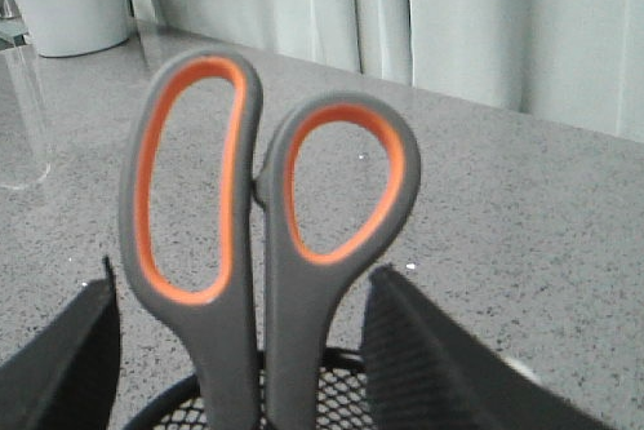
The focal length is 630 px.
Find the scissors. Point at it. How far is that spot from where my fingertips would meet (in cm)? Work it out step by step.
Where the fingertips would meet: at (251, 319), depth ≈ 11.7 cm
Scissors: at (307, 280), depth ≈ 10.3 cm
Forward = object depth − fingertip depth = 10.3 − 11.7 = -1.4 cm
Right of the fingertips ≈ 0.9 cm
Down from the fingertips ≈ -1.0 cm
Distance = √(forward² + right² + down²) = √((-1.4)² + 0.9² + (-1.0)²) = 1.9 cm
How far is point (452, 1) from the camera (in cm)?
55.3
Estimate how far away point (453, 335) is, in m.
0.089
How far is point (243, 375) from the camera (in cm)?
10.0
